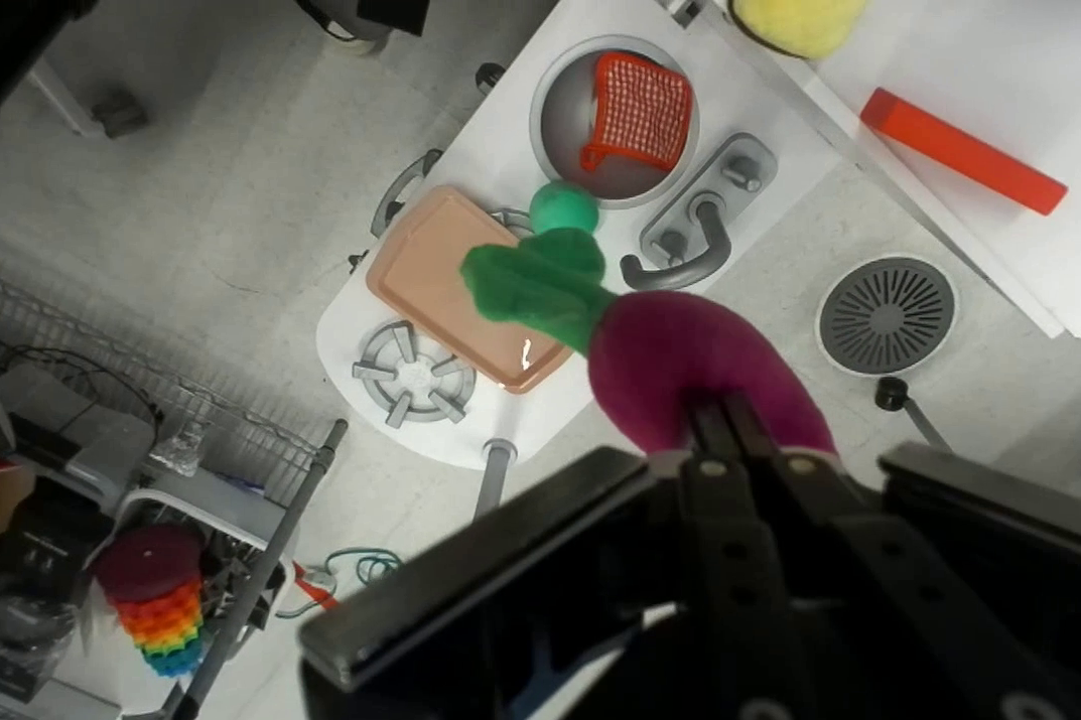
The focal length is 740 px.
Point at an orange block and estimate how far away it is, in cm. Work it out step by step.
Pixel: (894, 117)
Endpoints: (867, 103), (1057, 203)
Apparent span = sqrt((1057 - 867)**2 + (203 - 103)**2) = 215 px
True span ~ 9.4 cm
Distance from the camera = focal length * true span / apparent span = 740 * 9.4 / 215 = 32.4 cm
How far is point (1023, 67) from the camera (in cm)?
32.7
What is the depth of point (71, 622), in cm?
130.0
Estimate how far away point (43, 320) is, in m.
1.341
